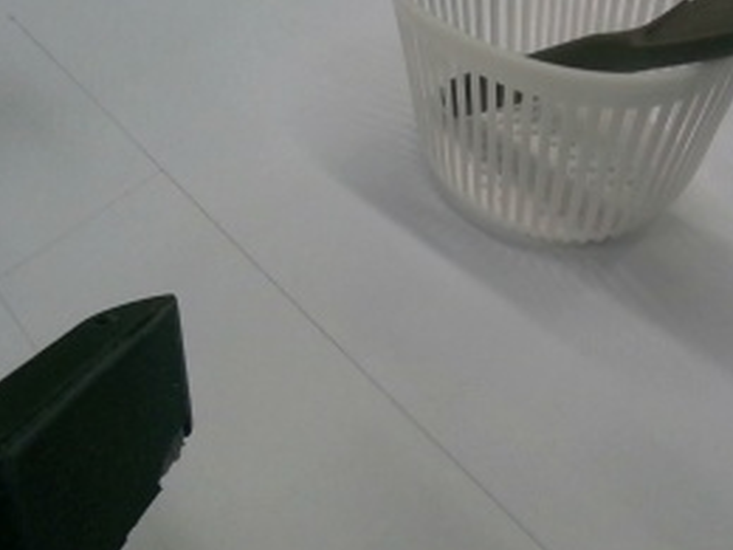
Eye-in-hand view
The basket at pixel (x=565, y=131) — depth?
A: 0.196m
B: 0.126m
C: 0.473m
D: 0.304m
A
Does the spot at pixel (x=314, y=4) fall at a range of less than 0.28m from the camera?
A: Yes
B: No
B
How far does the spot at pixel (x=263, y=483) lie from the point of view of this shot?
A: 0.125m
B: 0.221m
B
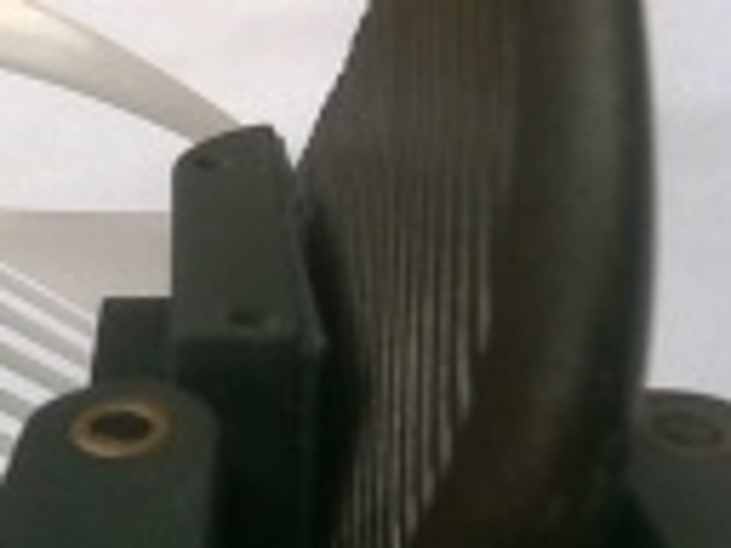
The spot at pixel (x=31, y=356) — depth?
A: 0.141m
B: 0.222m
B
Does the spot at pixel (x=608, y=288) fall at a range of less than 0.03m from the camera?
A: Yes
B: No
B
How far does the spot at pixel (x=573, y=373) lie from the point of view of this shot?
A: 0.040m
B: 0.063m
B
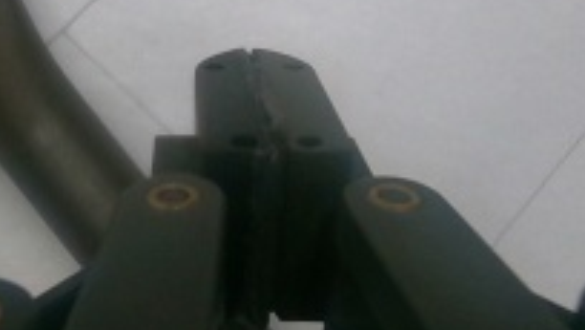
The spot at pixel (x=133, y=311) — depth?
A: 0.060m
B: 0.024m
C: 0.038m
A
Does the spot at pixel (x=184, y=205) fall at a range of less than 0.034m from the camera?
A: Yes
B: No
B
How far does the spot at pixel (x=207, y=210) lie from the point of view of this shot?
A: 0.037m
B: 0.077m
C: 0.163m
D: 0.017m
B
